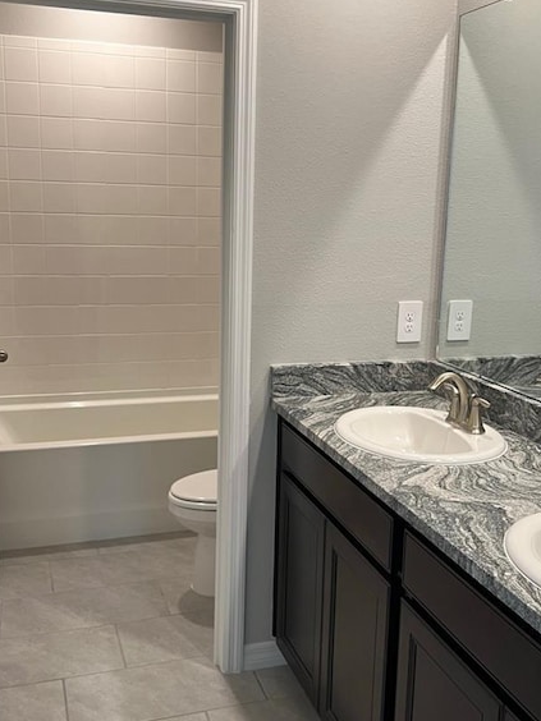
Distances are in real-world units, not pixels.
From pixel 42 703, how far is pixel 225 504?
31.8 inches

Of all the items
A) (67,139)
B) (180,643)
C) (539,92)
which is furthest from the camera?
(67,139)

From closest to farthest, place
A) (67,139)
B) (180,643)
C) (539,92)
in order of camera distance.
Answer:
1. (539,92)
2. (180,643)
3. (67,139)

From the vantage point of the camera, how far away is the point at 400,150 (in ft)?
7.84

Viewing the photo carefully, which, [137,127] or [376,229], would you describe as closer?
[376,229]

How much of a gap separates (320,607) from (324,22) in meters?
1.65

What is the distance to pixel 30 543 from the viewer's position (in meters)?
3.43

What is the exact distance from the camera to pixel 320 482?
6.96 feet

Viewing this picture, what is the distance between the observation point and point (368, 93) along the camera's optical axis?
2.34 m

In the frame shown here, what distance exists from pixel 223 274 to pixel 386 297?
1.71ft

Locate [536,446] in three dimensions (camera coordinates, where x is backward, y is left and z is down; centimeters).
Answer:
(-203, -69, 22)

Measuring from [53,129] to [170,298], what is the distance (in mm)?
975

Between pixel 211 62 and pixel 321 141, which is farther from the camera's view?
pixel 211 62

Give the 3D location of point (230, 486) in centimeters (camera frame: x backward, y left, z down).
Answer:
(-247, 12, 39)

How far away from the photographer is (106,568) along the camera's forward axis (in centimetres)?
329

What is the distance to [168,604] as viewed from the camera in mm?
3002

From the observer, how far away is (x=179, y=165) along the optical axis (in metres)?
3.96

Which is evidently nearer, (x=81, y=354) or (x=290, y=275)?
(x=290, y=275)

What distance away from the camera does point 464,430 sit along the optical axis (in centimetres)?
211

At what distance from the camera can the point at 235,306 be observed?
2335 millimetres

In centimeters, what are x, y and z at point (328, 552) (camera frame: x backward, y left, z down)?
(-210, -15, 51)

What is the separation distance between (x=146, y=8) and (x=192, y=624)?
2.04m

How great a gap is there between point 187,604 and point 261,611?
0.51 m
